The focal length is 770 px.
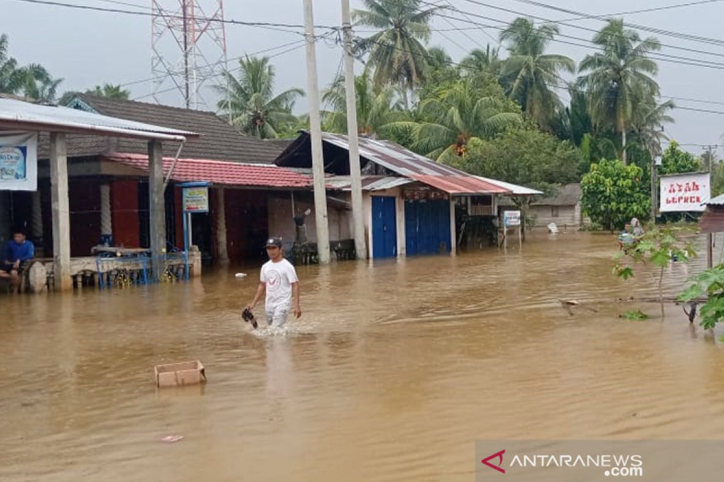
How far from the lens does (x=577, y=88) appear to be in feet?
187

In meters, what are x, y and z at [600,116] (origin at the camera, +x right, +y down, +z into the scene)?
(16.92, -8.85, 54.62)

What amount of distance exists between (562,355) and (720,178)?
55465 mm

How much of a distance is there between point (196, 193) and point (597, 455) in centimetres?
1584

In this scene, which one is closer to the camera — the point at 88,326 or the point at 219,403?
the point at 219,403

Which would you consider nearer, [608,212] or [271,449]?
[271,449]

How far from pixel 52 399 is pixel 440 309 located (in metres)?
7.01

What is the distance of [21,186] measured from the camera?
643 inches

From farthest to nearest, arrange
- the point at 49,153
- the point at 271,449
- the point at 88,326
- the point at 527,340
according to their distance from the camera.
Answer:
the point at 49,153 > the point at 88,326 > the point at 527,340 > the point at 271,449

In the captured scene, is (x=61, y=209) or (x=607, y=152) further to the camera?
(x=607, y=152)

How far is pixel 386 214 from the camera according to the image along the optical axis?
26.8 meters

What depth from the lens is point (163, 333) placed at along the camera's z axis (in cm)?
1117

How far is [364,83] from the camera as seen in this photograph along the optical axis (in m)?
43.4

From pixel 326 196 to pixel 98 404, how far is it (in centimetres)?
1931

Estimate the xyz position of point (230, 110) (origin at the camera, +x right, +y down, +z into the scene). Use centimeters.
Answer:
(-782, -776, 4592)

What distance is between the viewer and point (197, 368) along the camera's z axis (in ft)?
25.2

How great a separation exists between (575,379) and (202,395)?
347cm

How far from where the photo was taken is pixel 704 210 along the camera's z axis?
10740mm

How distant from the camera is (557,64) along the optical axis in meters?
53.8

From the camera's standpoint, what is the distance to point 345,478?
4.85m

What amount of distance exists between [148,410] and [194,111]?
77.8 ft

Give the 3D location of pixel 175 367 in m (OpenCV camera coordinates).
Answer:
(-1.87, 1.27, 7.75)

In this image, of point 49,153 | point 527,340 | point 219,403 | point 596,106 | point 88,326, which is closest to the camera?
point 219,403
